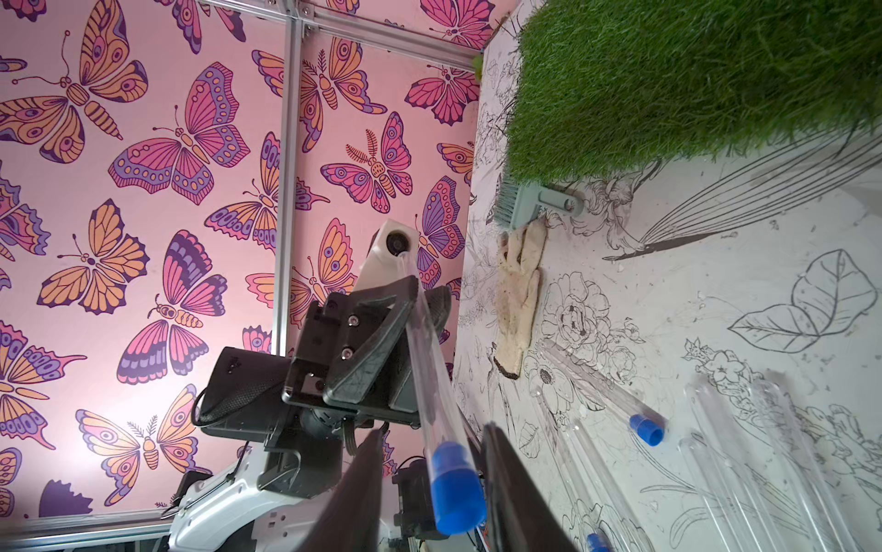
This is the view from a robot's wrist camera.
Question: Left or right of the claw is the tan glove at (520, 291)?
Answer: That's right.

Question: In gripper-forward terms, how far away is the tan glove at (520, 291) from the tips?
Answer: Around 12.3 in forward.

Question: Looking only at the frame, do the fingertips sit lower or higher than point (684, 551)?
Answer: The fingertips are higher in the frame.

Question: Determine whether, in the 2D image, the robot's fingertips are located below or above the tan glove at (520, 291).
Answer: In the 2D image, the robot's fingertips are below the tan glove at (520, 291).

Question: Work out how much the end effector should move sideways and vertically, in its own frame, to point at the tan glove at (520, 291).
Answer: Shift 4.6 in right and 5.1 in down.

